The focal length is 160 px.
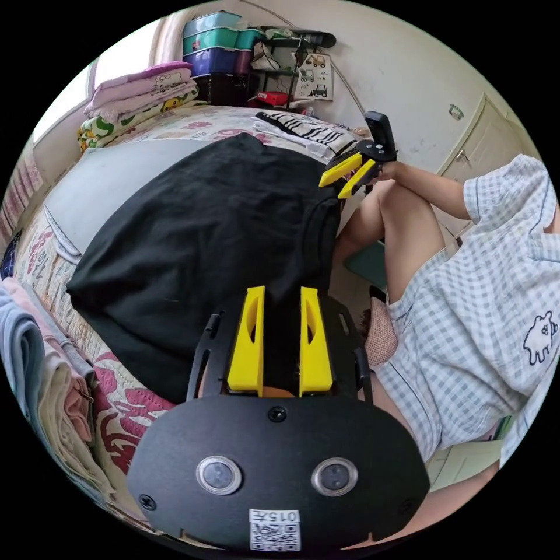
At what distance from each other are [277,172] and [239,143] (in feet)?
0.675

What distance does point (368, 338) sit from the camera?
1.170 feet

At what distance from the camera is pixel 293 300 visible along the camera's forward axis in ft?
0.681

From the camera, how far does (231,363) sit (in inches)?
2.66

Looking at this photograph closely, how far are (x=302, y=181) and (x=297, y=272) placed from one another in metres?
0.236

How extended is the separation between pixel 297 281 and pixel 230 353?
15.3 centimetres

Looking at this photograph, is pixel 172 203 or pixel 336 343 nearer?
pixel 336 343

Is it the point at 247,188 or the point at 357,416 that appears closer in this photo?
the point at 357,416

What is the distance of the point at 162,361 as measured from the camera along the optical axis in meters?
0.136

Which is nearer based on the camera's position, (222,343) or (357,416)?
(357,416)

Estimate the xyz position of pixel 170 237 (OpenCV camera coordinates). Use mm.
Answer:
(-161, -70, 200)

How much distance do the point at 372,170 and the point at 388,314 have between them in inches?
13.84

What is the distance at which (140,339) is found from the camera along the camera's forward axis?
0.139 meters

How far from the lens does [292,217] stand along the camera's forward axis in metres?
0.259

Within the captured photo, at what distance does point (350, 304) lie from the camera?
2.480 feet

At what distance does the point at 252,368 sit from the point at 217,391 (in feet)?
0.060

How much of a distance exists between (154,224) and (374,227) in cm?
54.6

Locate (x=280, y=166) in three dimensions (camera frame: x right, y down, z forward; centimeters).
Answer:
(-0.1, -28.2, 33.0)

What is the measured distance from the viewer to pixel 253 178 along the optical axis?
0.289 meters

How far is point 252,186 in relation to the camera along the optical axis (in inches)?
10.85

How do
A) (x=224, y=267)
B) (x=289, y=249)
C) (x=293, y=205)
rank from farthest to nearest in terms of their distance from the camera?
(x=293, y=205) > (x=289, y=249) > (x=224, y=267)

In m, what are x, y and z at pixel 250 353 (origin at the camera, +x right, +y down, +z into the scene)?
(-0.014, 0.032, 0.073)

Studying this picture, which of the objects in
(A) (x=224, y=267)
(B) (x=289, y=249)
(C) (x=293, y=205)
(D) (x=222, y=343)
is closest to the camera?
(D) (x=222, y=343)
